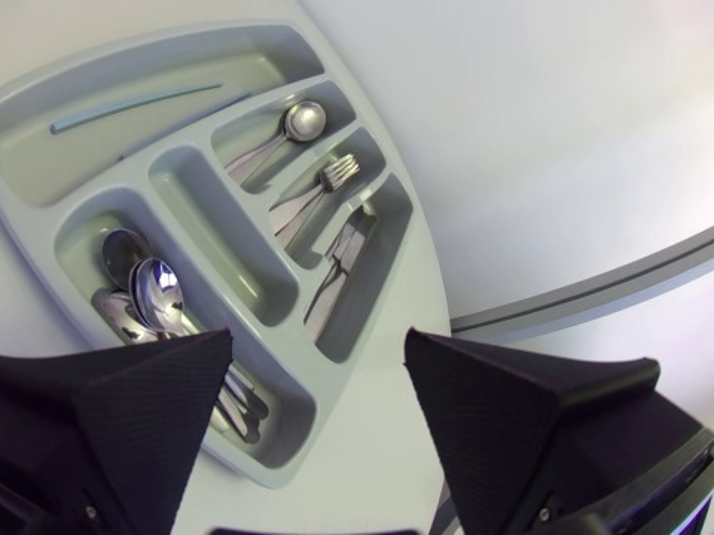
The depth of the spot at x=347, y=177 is 0.38 m.
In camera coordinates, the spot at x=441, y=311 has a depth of 0.55 m.
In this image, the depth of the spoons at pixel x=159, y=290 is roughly 0.15 m.
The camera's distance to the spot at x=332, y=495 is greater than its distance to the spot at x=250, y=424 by 0.04 m.
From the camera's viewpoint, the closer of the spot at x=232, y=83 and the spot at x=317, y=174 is the spot at x=232, y=83.
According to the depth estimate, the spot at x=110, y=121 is 0.17 m from the camera.
